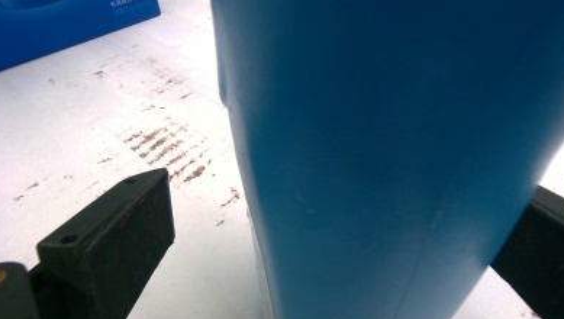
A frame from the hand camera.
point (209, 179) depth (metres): 0.208
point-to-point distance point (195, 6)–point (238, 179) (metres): 0.328
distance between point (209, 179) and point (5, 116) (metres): 0.195
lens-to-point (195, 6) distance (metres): 0.432
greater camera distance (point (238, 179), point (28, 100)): point (28, 100)
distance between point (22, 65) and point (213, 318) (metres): 0.337
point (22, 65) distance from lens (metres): 0.324
